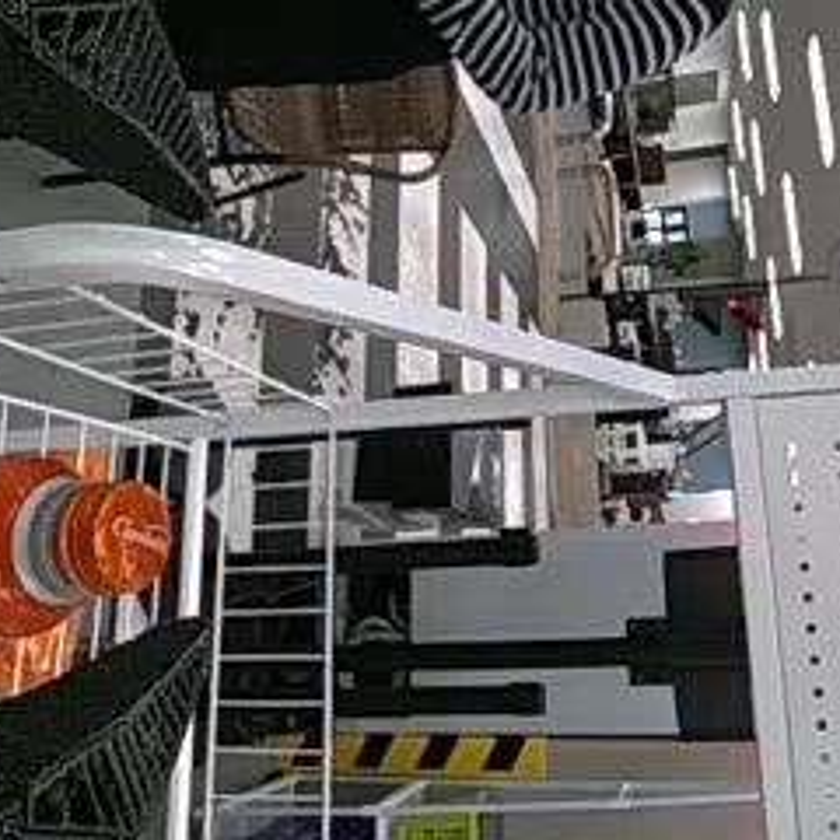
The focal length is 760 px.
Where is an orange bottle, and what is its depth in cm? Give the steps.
Position in the image: (15, 537)
Opposite edges: (22, 459), (28, 634)
Size in pixels = √((28 - 22)² + (634 - 459)²) = 175 px
True size ≈ 5.9 cm
Depth = focal length · true size / size in pixels = 760 · 5.9 / 175 = 25.6 cm
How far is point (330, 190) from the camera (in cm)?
287.5
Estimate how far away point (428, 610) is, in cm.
211.1
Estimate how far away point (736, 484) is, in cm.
42.2
